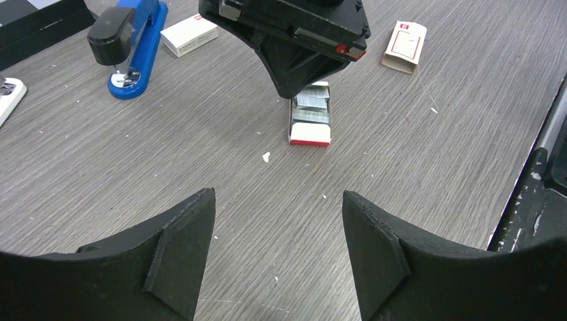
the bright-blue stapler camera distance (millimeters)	255
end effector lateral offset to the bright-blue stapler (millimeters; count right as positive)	-140
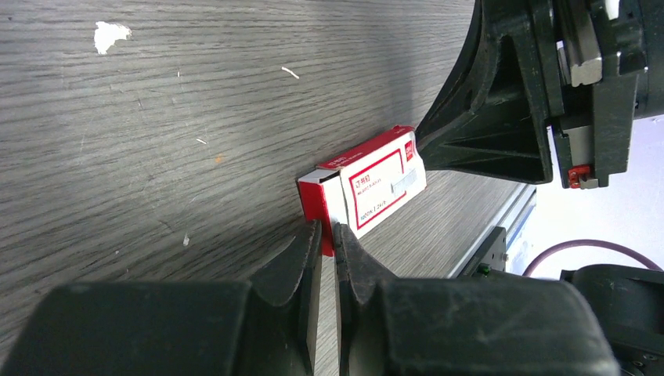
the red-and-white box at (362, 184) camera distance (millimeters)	159
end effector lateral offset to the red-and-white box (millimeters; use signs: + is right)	+17
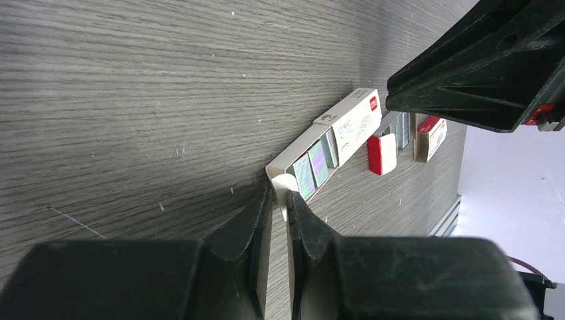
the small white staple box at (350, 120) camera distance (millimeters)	177
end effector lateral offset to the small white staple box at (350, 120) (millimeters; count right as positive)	+44
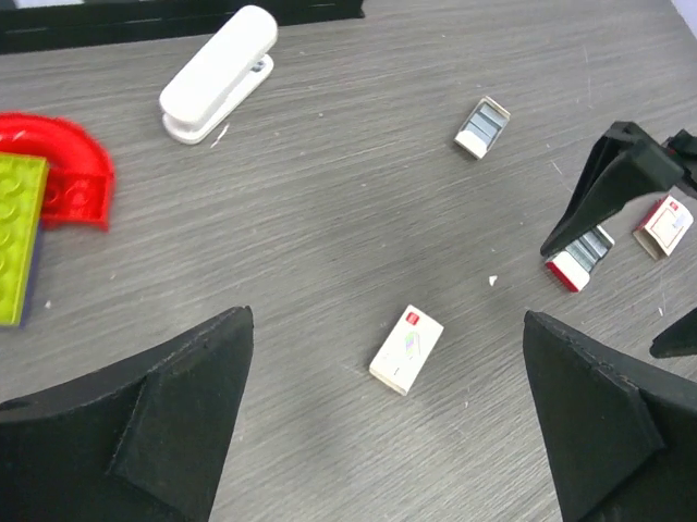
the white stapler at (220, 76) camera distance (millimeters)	316
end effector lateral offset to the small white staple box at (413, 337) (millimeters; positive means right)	+15
